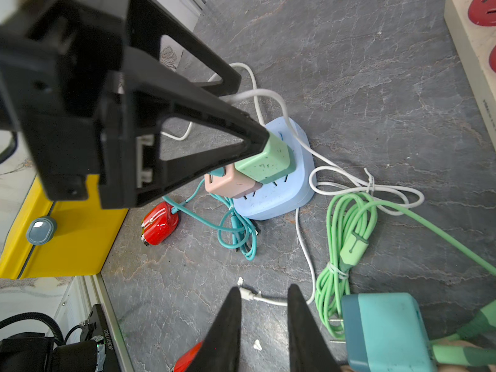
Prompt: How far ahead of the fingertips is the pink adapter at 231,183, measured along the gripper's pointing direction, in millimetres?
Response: The pink adapter at 231,183 lies ahead of the gripper tips, along the gripper axis, by 113 mm.

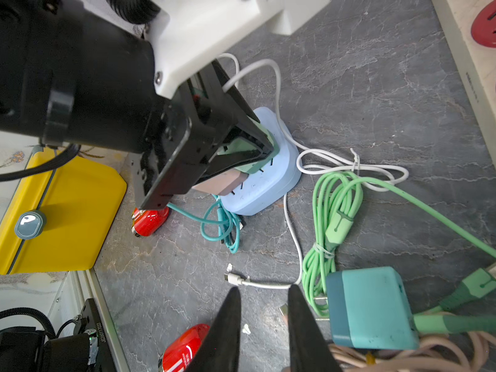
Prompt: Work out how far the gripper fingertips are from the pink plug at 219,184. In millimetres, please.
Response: The distance from the fingertips to the pink plug at 219,184 is 119 mm.

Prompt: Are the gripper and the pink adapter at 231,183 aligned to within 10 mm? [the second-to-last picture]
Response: No

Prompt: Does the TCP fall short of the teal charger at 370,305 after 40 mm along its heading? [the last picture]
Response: No

